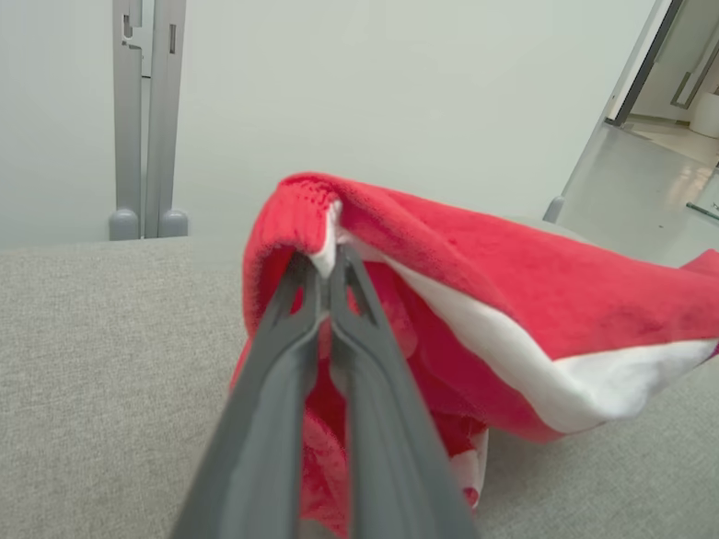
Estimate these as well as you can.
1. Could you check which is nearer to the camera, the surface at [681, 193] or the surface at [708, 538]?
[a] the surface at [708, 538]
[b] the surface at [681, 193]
a
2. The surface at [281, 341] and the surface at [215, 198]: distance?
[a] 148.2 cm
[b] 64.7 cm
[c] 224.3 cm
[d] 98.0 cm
b
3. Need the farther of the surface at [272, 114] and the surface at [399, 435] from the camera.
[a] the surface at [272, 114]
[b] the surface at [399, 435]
a
